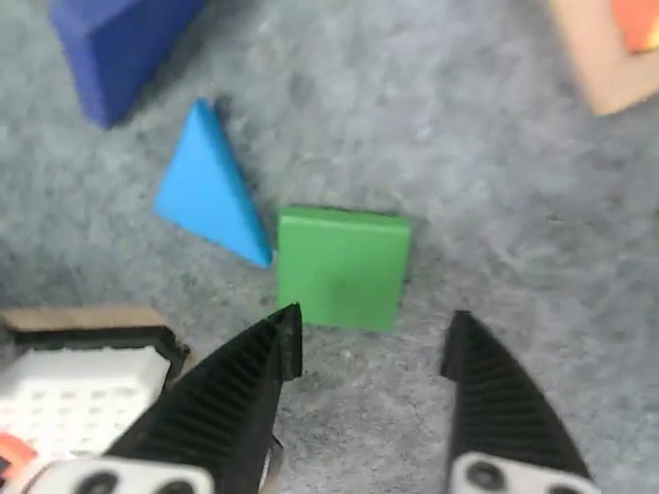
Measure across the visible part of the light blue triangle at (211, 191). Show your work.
Real span: about 2.6 cm
Edges: (157, 213), (243, 179)
Span in pixels = sqrt((243 - 157)^2 + (213 - 179)^2) = 92 px
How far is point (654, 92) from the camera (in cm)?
10.5
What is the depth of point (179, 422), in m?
0.085
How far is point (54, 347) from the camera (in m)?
0.162
